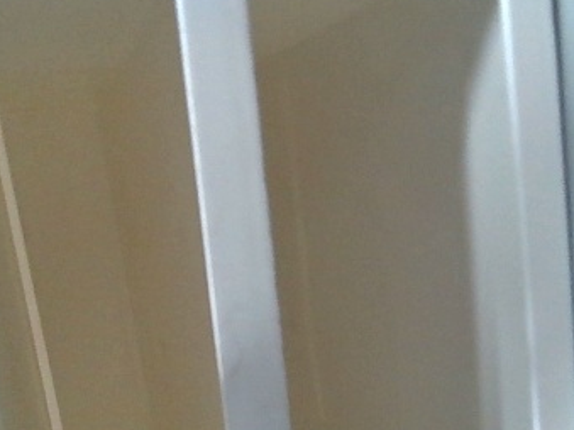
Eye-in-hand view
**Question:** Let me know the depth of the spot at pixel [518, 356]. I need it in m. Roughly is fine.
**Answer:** 0.16 m.

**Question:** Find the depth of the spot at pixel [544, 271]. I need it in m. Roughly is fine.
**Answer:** 0.15 m.

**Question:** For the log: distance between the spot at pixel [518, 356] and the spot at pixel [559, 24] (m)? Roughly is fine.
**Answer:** 0.08 m.

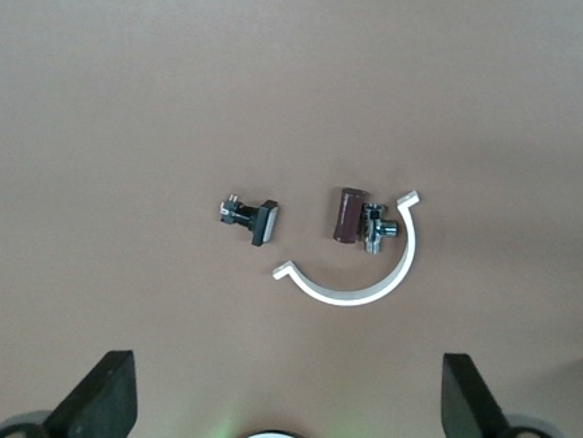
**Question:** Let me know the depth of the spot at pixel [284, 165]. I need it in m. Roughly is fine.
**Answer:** 0.62 m.

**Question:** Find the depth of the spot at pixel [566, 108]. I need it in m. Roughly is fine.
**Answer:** 0.57 m.

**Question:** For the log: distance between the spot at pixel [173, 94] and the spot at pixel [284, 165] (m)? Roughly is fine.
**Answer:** 0.15 m.

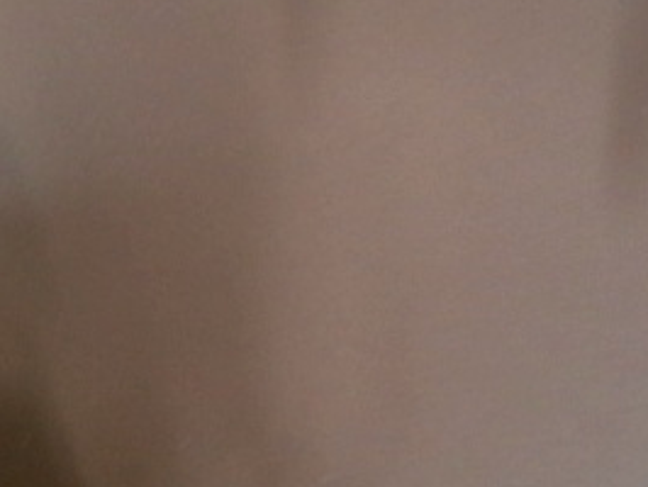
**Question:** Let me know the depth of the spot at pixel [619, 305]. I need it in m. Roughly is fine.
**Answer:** 0.25 m.

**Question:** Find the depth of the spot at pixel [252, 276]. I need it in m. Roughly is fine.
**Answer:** 0.30 m.

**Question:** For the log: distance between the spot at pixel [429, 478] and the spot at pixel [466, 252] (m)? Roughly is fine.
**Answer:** 0.07 m.

